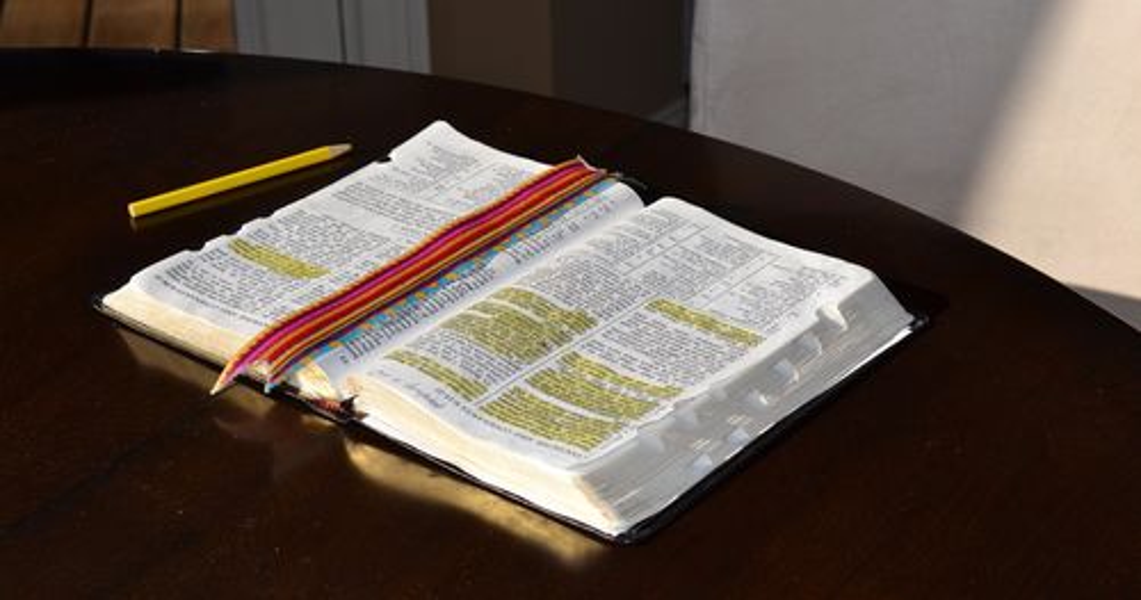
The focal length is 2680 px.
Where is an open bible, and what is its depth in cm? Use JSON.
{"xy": [532, 329], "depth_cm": 123.6}
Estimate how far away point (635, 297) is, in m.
1.27
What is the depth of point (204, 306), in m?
1.26
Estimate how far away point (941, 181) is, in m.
1.79
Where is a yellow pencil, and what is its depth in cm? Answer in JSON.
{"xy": [236, 179], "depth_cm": 141.1}
